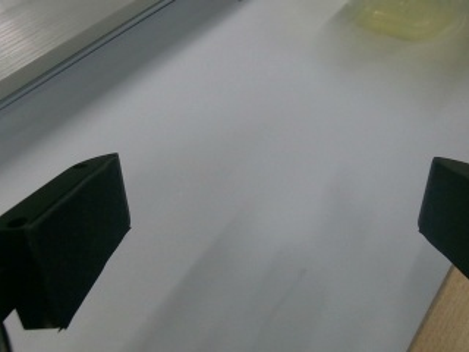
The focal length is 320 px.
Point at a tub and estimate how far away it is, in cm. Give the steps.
Pixel: (411, 15)
Opposite edges: (356, 20), (452, 20)
Size in the image = 452 − 356 = 96 px
Real size ≈ 6.5 cm
Distance from the camera = focal length × real size / size in the image = 320 × 6.5 / 96 = 21.7 cm
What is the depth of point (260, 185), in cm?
15.2
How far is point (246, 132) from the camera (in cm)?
17.0
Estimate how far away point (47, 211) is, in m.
0.065
